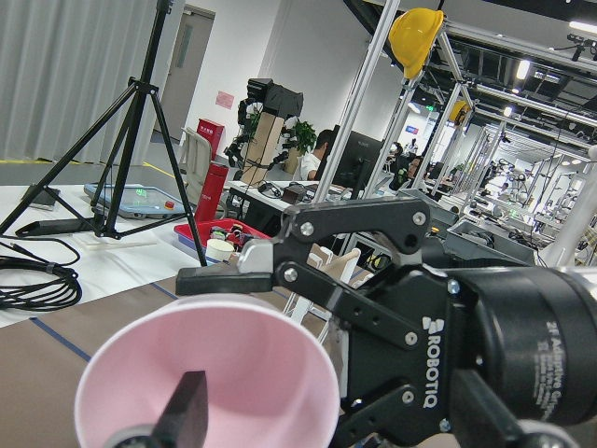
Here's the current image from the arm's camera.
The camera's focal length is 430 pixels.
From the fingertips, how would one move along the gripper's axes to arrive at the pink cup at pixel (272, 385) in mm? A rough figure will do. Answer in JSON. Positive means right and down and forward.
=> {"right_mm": -24, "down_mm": 9, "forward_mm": 15}
